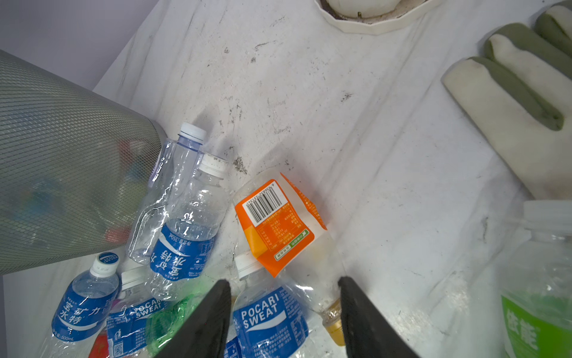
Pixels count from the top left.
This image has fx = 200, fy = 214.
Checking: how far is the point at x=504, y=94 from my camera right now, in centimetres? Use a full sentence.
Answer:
Along the camera's viewing axis, the point at x=504, y=94 is 16.4 cm out.
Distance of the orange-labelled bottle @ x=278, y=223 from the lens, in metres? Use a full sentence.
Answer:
From the viewpoint of this photo, the orange-labelled bottle @ x=278, y=223 is 0.188 m away.
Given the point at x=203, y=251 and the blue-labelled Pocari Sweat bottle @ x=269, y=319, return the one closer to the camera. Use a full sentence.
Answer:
In this photo, of the point at x=203, y=251 and the blue-labelled Pocari Sweat bottle @ x=269, y=319, the one closer to the camera is the blue-labelled Pocari Sweat bottle @ x=269, y=319.
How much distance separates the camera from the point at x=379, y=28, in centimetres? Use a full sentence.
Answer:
From the viewpoint of this photo, the point at x=379, y=28 is 21.2 cm away.
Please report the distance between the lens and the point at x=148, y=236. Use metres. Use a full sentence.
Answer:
The point at x=148, y=236 has a depth from the camera of 0.260 m.
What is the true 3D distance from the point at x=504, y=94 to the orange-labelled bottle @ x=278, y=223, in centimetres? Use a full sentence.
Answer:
The 3D distance between the point at x=504, y=94 and the orange-labelled bottle @ x=278, y=223 comes to 21.4 cm.
